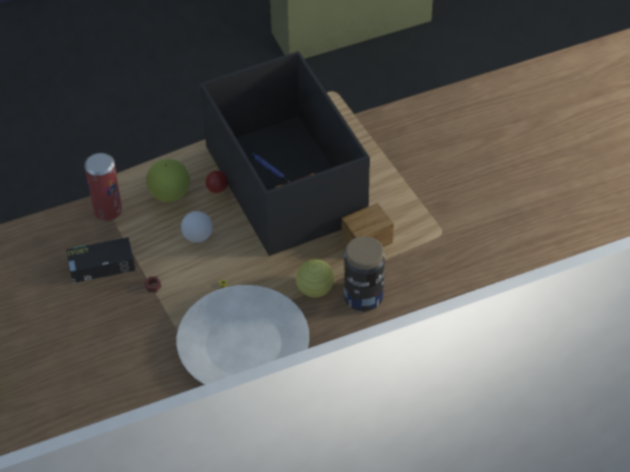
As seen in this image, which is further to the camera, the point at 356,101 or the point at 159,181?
the point at 356,101

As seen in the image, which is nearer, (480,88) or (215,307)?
(215,307)

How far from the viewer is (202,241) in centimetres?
265.6

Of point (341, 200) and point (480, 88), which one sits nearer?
point (341, 200)

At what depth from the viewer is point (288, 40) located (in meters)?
3.917

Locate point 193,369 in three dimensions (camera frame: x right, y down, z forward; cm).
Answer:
(-20.5, 22.4, 247.3)

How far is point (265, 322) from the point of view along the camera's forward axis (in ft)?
8.373

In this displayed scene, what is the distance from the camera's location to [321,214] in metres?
2.629

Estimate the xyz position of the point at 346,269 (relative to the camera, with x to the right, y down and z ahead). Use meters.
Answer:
(0.053, 0.058, 2.505)

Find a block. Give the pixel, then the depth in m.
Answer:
(368, 225), 2.622 m

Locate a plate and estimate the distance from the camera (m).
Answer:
(239, 331), 2.539 m

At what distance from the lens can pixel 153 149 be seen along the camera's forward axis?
3784 mm

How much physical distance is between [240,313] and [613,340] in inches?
25.20

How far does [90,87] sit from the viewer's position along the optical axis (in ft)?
12.905

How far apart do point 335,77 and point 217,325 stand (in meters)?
1.532

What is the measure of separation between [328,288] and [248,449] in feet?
1.333

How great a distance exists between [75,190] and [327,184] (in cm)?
128.7

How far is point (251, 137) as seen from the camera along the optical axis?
2835 mm

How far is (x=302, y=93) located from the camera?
2.796m
